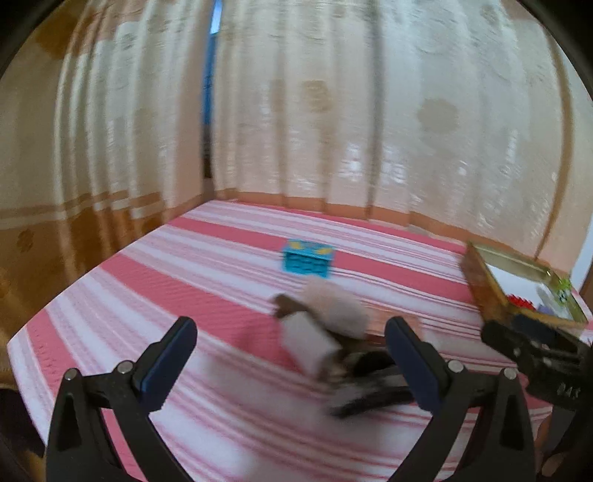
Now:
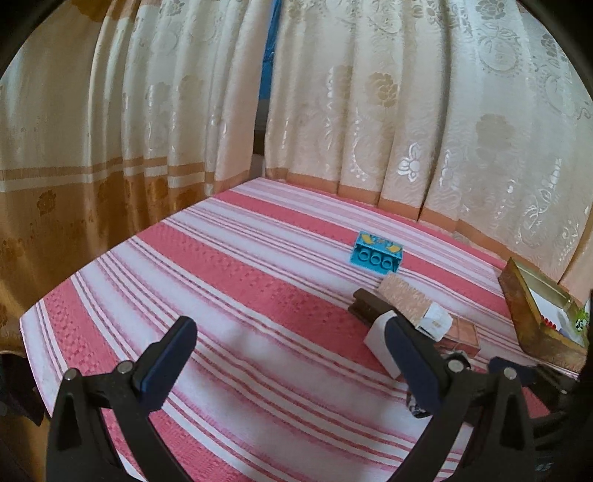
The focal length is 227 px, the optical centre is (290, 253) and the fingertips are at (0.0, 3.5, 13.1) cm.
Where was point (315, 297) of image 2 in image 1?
[244, 307]
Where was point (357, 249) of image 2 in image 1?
[286, 257]
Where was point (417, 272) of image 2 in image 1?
[355, 270]
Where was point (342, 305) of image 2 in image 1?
[268, 313]
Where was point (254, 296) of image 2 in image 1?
[193, 313]
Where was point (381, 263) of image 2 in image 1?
[311, 267]
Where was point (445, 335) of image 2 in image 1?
[369, 331]
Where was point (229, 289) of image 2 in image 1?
[170, 306]
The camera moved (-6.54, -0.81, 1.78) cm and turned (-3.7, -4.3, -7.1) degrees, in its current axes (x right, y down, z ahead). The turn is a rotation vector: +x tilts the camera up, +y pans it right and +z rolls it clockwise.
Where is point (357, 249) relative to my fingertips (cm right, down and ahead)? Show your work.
Match in image 1: (286, 257)
Lens distortion: small
Corrected for the turn = (286, 257) rotated by (3.7, 4.3, 7.1) degrees = (303, 243)
Disparity in x = 303 − 357 = -54 px
Pixels from centre = 303 − 290 = 13 px
Depth = (focal length × move right − pixels from centre × move ahead) ÷ disparity = (227 × (-6.54) − 13 × 1.78) ÷ (-54) = (-1484.58 − 23.14) ÷ (-54) = -1507.72 ÷ (-54) = 27.9 cm
Right of the camera ≈ 8.4 cm
Down from the camera ≈ -0.6 cm
Offset = (right, down, depth) − fingertips = (8.4, -0.6, 27.9) − (0.0, 3.5, 13.1) = (8.4, -4.1, 14.8) cm
If I closed now, would that point be between the fingertips? no
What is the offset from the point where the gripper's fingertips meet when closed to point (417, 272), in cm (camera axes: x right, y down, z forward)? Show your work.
Match in image 1: (355, 270)
Lens distortion: too large to triangulate
Depth by eye ≈ 28.5 cm
Right of the camera ≈ 18.1 cm
Down from the camera ≈ 2.6 cm
Offset = (right, down, depth) − fingertips = (18.1, 2.6, 28.5) − (0.0, 3.5, 13.1) = (18.1, -0.9, 15.4) cm
If I closed now, would that point be between the fingertips? no
